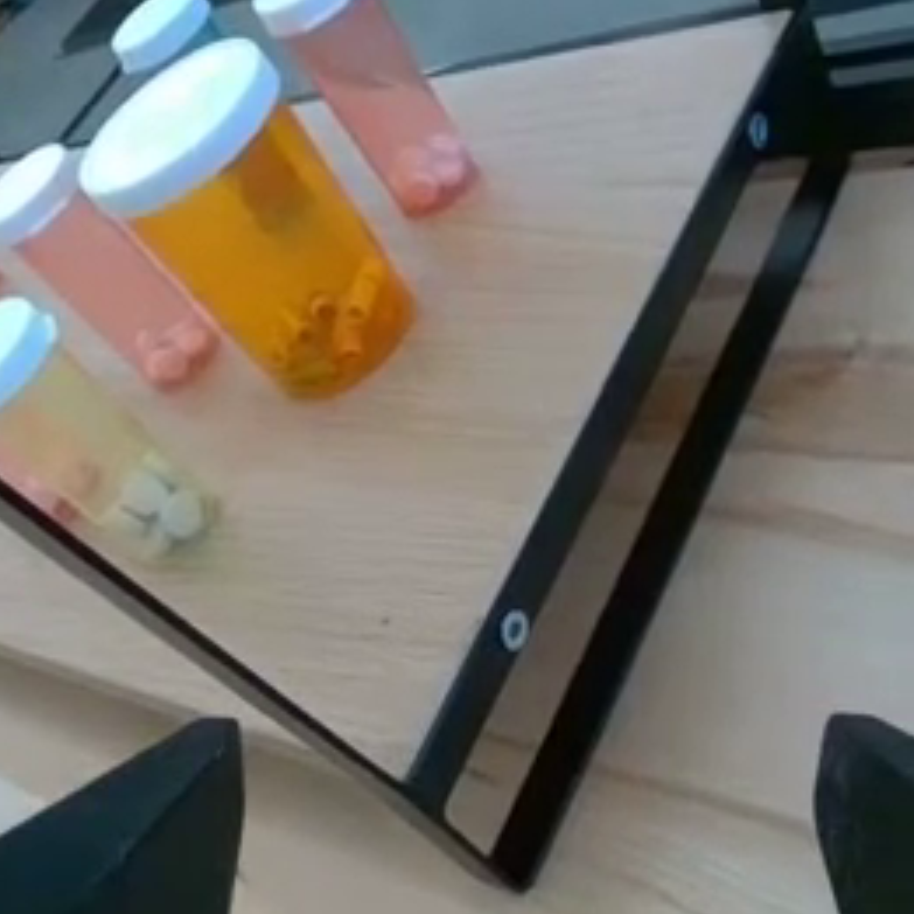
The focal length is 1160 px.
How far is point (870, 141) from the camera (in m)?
0.28
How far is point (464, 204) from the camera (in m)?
0.25
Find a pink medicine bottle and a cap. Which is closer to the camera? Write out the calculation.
Pink medicine bottle: at (47, 222), depth ≈ 23.6 cm
Cap: at (187, 124), depth ≈ 19.7 cm
Comparison: 19.7 < 23.6
Closer to the camera: cap
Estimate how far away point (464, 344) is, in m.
0.22
